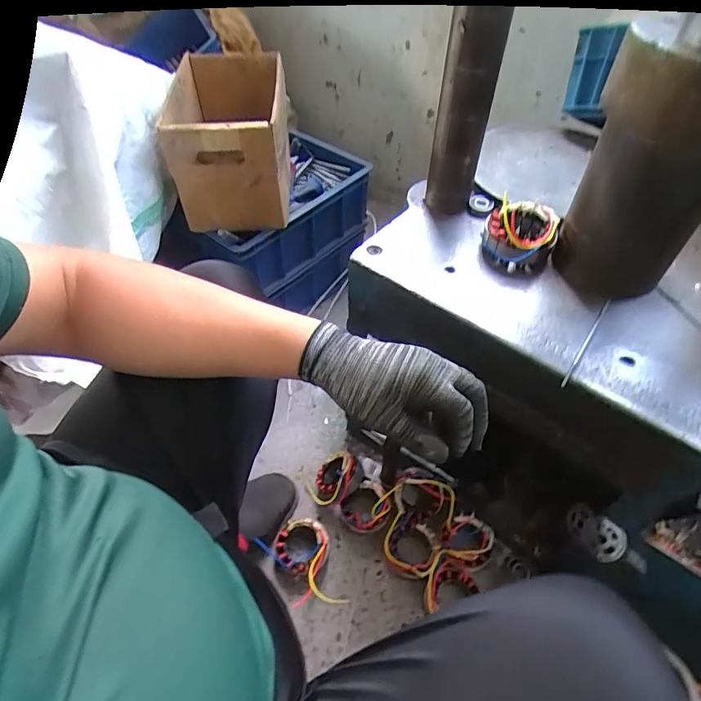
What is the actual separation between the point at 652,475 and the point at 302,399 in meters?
0.65

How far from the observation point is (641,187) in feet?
1.53

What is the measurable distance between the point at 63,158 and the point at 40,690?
0.76 meters

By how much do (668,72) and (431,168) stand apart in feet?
0.97

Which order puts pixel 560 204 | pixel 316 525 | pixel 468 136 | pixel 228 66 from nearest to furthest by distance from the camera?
pixel 468 136 < pixel 560 204 < pixel 316 525 < pixel 228 66

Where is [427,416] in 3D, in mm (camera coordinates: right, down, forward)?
(64, 55, 389)

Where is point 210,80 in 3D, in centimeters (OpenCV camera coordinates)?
(-29.4, -56.7, 98.2)

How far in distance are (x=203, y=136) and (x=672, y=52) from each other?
2.122 feet

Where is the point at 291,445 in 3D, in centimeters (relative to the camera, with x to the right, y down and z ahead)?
(-11.4, 18.3, 90.2)

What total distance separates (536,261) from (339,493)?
1.594 feet

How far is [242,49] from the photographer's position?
1.23 m

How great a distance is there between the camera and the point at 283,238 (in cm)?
92.5

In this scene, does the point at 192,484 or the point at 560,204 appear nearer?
the point at 192,484

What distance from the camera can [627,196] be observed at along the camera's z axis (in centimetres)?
48.1

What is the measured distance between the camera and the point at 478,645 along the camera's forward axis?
313mm

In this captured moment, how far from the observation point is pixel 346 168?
1086mm

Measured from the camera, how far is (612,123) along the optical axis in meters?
0.47

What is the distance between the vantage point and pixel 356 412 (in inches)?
16.11

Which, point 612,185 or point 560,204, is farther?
point 560,204

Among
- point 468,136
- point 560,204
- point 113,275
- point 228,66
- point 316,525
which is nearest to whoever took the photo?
point 113,275

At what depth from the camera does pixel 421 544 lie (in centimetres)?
81.5

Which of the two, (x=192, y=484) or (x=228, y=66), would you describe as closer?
(x=192, y=484)

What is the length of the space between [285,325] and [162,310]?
10.9 centimetres
